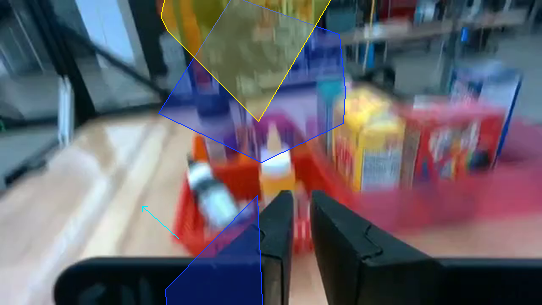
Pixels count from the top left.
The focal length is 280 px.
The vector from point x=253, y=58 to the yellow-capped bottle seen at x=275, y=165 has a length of 31.0cm.
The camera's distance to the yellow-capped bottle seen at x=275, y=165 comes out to 24.5cm.
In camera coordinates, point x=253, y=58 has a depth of 49.3cm.
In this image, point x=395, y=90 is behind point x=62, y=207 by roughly 24.0cm.
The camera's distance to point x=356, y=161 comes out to 25.0cm.
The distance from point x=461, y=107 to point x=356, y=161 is 10.2cm.
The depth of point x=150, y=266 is 3.5cm.
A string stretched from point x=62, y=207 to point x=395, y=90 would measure 64.5cm.
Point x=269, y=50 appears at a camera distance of 53.5cm.
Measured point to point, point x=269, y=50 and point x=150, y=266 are 54.5cm apart.
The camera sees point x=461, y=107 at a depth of 24.0cm.
